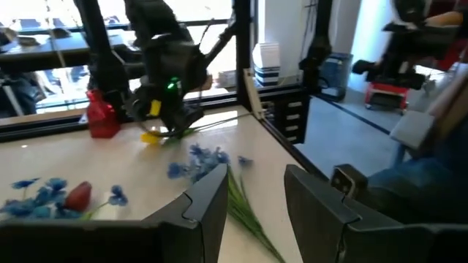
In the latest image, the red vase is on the left.
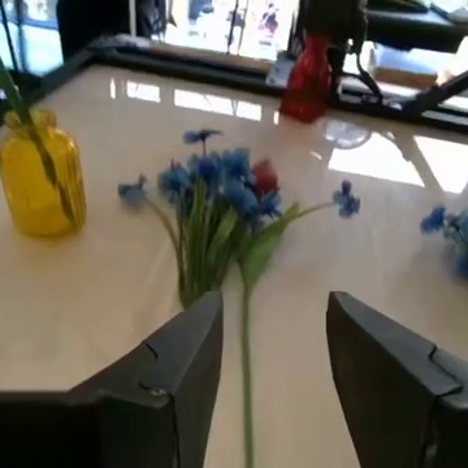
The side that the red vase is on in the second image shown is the right.
